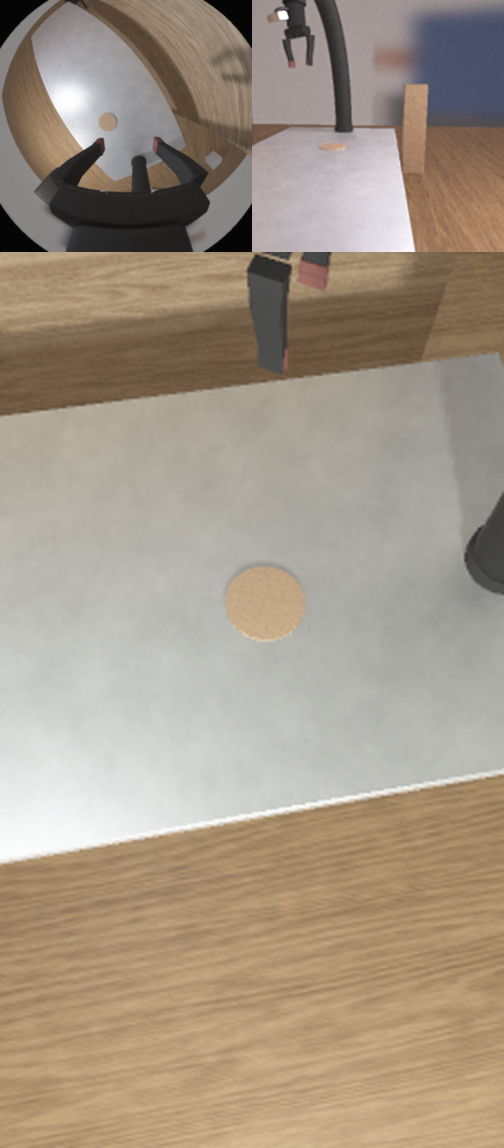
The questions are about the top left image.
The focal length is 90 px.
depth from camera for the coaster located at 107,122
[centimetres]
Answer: 44.6 centimetres.
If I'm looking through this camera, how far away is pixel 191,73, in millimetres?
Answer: 331 millimetres.
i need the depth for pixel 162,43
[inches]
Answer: 13.7 inches.
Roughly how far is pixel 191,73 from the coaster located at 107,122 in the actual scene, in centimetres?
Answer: 50.8 centimetres.
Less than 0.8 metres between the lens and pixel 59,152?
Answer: No.
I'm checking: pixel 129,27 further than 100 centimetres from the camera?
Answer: No.
